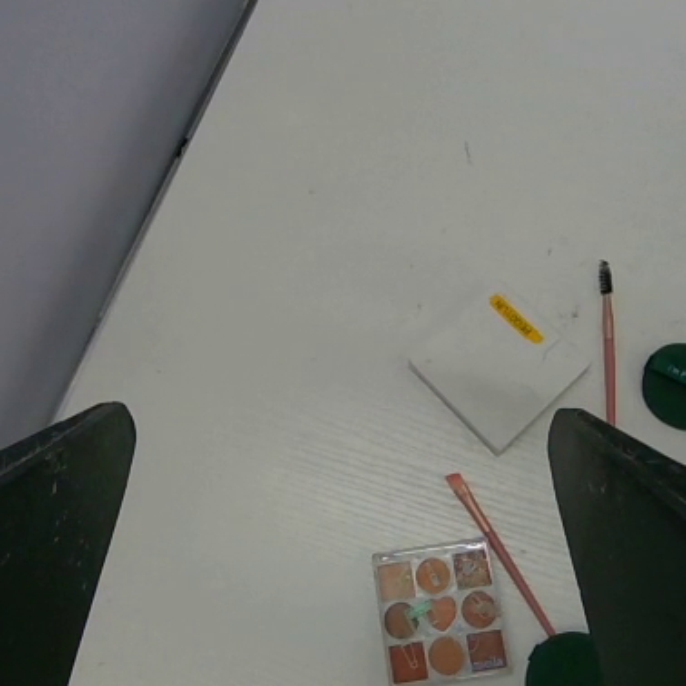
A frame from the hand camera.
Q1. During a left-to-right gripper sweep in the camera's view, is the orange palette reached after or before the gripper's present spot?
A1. after

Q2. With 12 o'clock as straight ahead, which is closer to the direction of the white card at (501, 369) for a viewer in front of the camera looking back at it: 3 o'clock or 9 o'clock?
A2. 9 o'clock

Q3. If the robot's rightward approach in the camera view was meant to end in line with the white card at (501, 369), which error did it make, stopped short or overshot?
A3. stopped short

